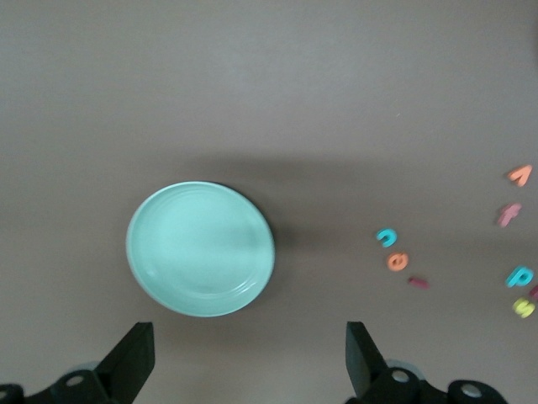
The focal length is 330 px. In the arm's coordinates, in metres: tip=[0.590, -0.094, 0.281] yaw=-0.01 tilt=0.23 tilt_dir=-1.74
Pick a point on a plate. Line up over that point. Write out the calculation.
Plate: pixel (200, 246)
Going straight down, the gripper lands at: (271, 185)
Error right in the image ≈ -0.099 m
Error up in the image ≈ -0.084 m
Image right, in the arm's axes = (cos(yaw), sin(yaw)) = (cos(-0.01), sin(-0.01)) = (1.000, -0.010)
Image up, in the arm's axes = (-sin(yaw), cos(yaw)) = (0.010, 1.000)
Move = error right · image right + error up · image up = -0.099 · (1.000, -0.010) + (-0.084) · (0.010, 1.000) = (-0.100, -0.083) m
Target = tip + move = (0.590, -0.094) + (-0.100, -0.083) = (0.490, -0.177) m
Length of the move = √((-0.100)² + (-0.083)²) = 0.130 m
Already lined up (within 0.02 m)? 0.130 ≥ 0.02, so no
